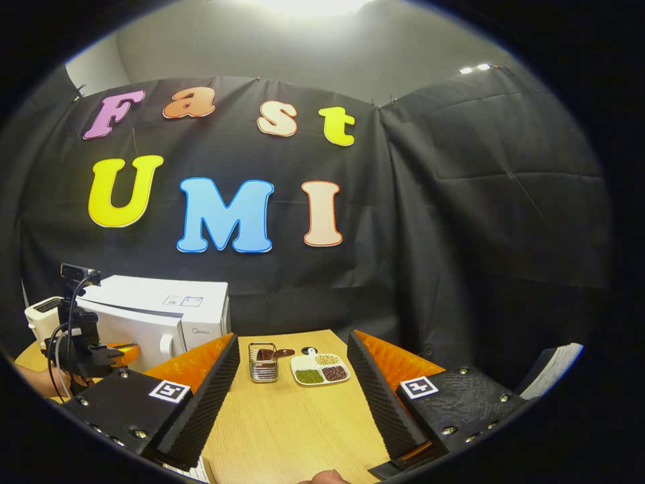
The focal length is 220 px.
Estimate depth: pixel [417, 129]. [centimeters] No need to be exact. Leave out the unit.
79
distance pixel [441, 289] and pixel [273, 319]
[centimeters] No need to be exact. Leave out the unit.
67
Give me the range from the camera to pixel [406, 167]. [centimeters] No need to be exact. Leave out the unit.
88
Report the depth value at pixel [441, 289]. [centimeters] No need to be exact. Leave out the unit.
73
